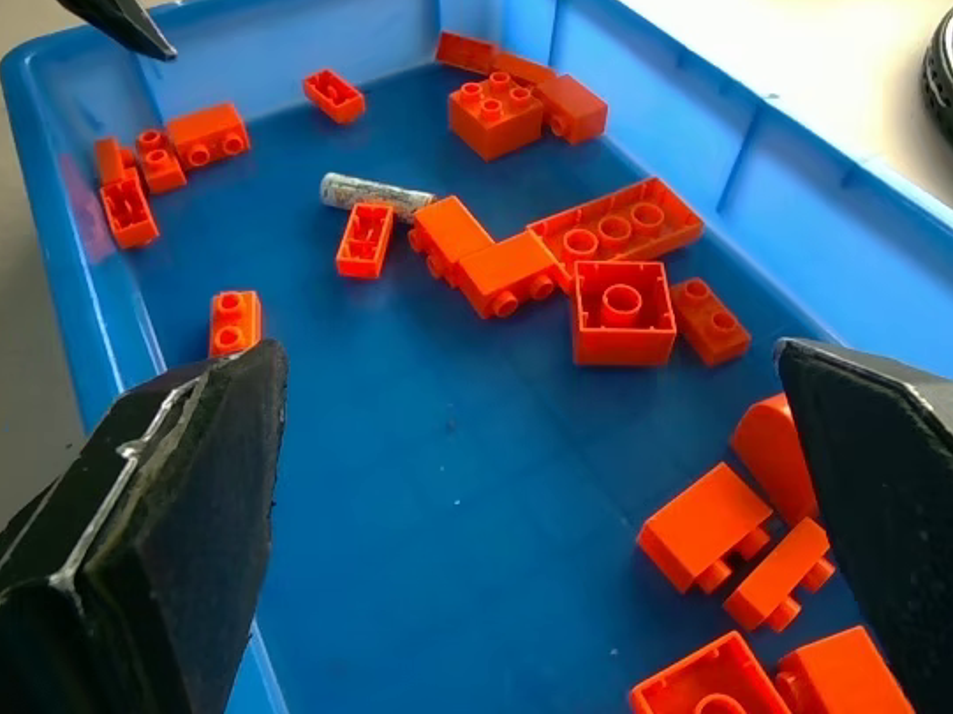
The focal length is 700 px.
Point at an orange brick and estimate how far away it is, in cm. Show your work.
Position in the image: (712, 520)
Opposite edges: (663, 570), (751, 492)
Apparent size = √((751 − 663)² + (570 − 492)²) = 118 px
True size ≈ 3.2 cm
Distance from the camera = focal length × true size ÷ apparent size = 700 × 3.2 ÷ 118 = 19.0 cm
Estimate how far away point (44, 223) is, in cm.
21.3
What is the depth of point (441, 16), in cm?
34.3
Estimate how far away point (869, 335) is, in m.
0.225
